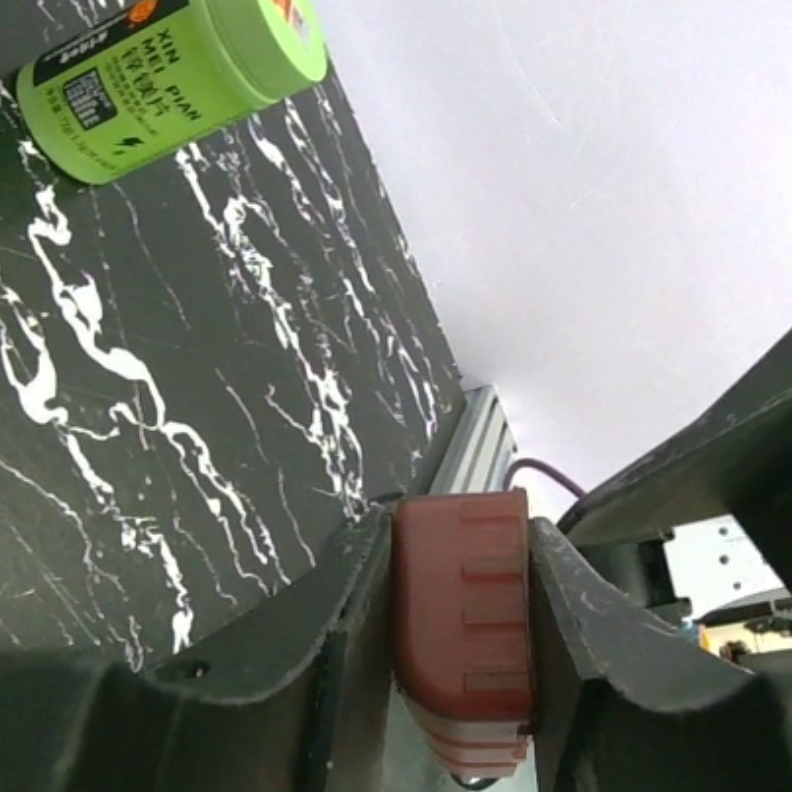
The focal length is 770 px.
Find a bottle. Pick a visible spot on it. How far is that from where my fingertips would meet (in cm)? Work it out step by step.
Where the fingertips would meet: pixel (456, 533), depth ≈ 14.9 cm
Bottle: pixel (171, 63), depth ≈ 26.5 cm
Forward = object depth − fingertip depth = 26.5 − 14.9 = 11.6 cm
Right of the fingertips ≈ -10.1 cm
Down from the fingertips ≈ -14.8 cm
Straight-line distance = √(forward² + right² + down²) = √(11.6² + (-10.1)² + (-14.8)²) = 21.3 cm
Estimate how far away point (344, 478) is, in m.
0.448
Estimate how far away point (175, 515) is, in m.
0.307
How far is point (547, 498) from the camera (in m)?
0.829
